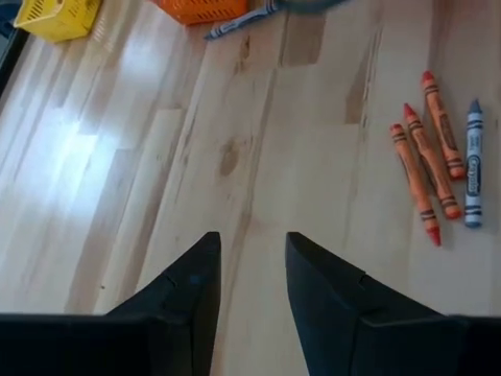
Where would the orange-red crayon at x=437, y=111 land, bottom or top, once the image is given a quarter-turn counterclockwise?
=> Top.
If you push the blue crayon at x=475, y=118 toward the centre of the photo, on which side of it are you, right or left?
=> Right.
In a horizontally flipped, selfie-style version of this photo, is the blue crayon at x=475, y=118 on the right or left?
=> Left.
